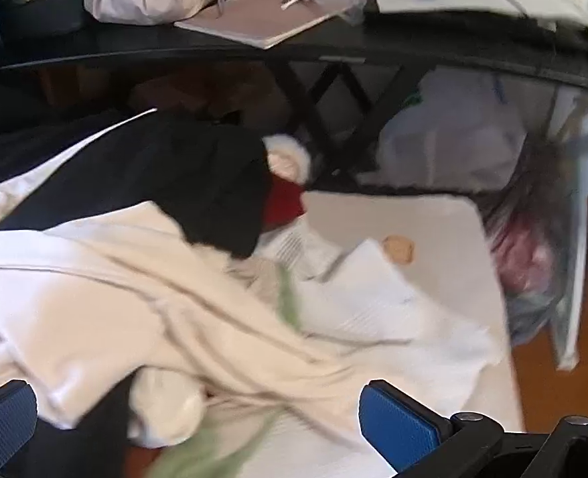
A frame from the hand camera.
depth of the black desk @ 356,53
[m] Tell me briefly.

Roughly 0.626 m from the viewpoint.

Find the real distance, not the image one, between the black desk @ 356,53 and the spot at pixel 424,319. [m] Answer in a sentence.

It comes to 0.343 m.

Check whether the spot at pixel 73,330 lies at a greater depth than the spot at pixel 23,215.

No.

